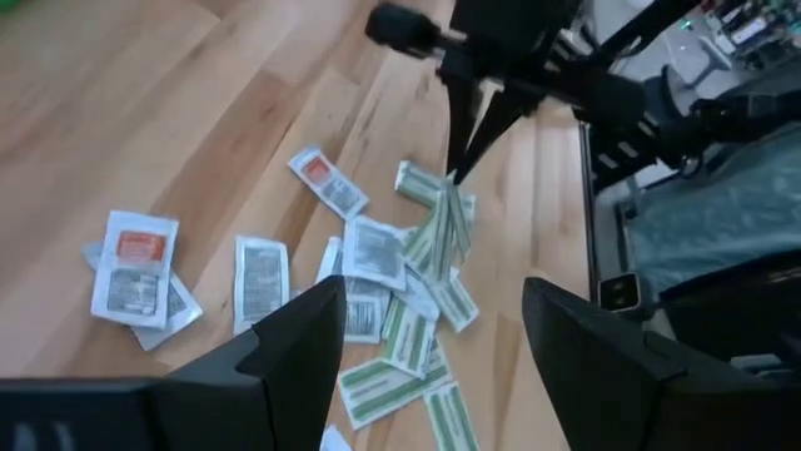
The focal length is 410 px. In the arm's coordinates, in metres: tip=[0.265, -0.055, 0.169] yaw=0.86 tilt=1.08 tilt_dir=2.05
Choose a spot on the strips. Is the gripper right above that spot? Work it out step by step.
Strips: at (441, 226)
Going straight down, the gripper lands at: (251, 407)
Error right in the image ~ 0.128 m
Error up in the image ~ 0.162 m
Image right, in the arm's axes = (cos(yaw), sin(yaw)) = (cos(0.86), sin(0.86)) = (0.652, 0.758)
Image up, in the arm's axes = (-sin(yaw), cos(yaw)) = (-0.758, 0.652)
Move = error right * image right + error up * image up = 0.128 * (0.652, 0.758) + 0.162 * (-0.758, 0.652) = (-0.039, 0.203) m
New position = tip + move = (0.265, -0.055) + (-0.039, 0.203) = (0.226, 0.148) m
Distance to move = sqrt((-0.039)**2 + 0.203**2) = 0.207 m
Lined up (within 0.02 m)? 0.207 >= 0.02, so no
